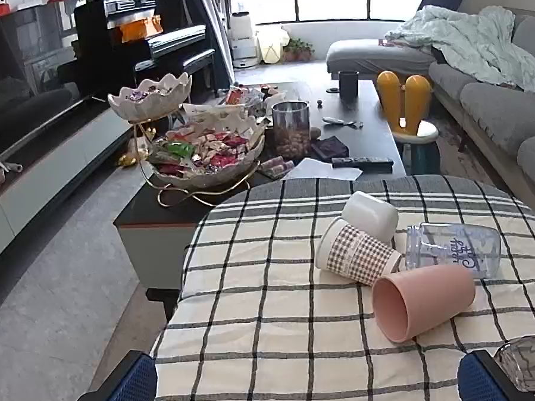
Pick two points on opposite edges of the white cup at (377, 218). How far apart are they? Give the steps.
Physical size ≈ 7.7 cm
Endpoints: (346, 202), (396, 228)
Size in the image = √((396 − 346)² + (228 − 202)²) = 56 px
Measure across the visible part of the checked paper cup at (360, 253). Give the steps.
Physical size ≈ 6.0 cm
Endpoints: (346, 278), (371, 235)
Size in the image = √((371 − 346)² + (278 − 235)²) = 50 px
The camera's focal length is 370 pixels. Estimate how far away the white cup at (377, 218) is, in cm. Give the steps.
Depth = focal length × physical size ÷ size in the image = 370 × 7.7 ÷ 56 = 50.9 cm
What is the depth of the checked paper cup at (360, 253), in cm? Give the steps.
Depth = focal length × physical size ÷ size in the image = 370 × 6.0 ÷ 50 = 44.4 cm
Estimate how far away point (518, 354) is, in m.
0.260
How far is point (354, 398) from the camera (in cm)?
33.6
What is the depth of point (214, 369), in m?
0.369
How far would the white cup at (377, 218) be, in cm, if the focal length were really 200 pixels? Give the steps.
Depth = focal length × physical size ÷ size in the image = 200 × 7.7 ÷ 56 = 27.5 cm
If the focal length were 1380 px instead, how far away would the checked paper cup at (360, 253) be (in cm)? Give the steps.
Depth = focal length × physical size ÷ size in the image = 1380 × 6.0 ÷ 50 = 165.6 cm
